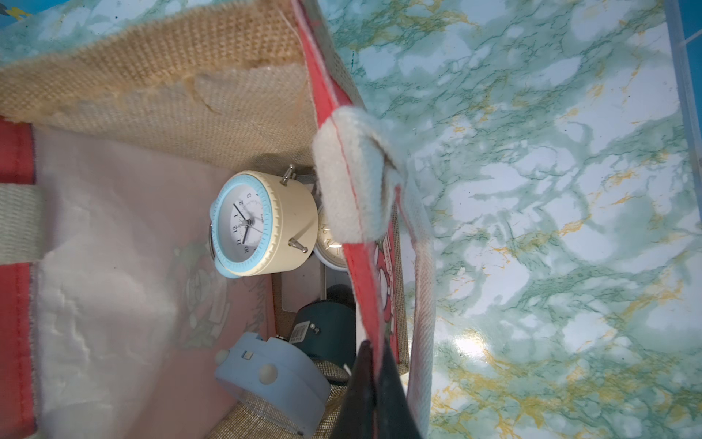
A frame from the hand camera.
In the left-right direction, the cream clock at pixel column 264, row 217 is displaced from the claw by 7.4 cm to the left.
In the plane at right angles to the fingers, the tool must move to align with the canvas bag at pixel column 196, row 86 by 7.0 cm to the left and 8.7 cm up.
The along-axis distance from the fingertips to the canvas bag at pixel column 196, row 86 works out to 5.1 cm.
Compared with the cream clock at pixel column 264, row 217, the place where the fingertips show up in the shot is lower.
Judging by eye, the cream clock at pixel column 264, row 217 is 18.7 cm from the camera.
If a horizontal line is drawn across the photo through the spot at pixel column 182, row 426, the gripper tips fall above it.
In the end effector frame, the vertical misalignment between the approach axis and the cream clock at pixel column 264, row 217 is 0.4 cm up.
